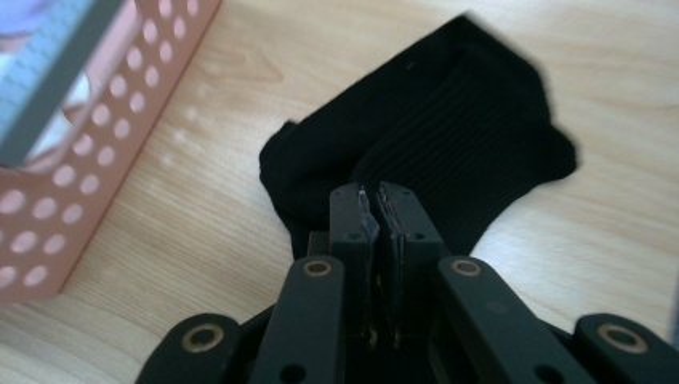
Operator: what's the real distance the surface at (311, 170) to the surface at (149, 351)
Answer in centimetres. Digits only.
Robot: 11.7
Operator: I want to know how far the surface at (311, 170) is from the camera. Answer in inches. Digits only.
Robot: 6.4
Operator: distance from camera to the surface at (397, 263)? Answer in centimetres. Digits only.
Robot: 7.9
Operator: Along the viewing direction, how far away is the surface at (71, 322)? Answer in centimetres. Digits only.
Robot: 17.0
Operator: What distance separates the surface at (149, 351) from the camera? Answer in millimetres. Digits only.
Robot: 167
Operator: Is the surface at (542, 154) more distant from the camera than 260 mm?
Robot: No.
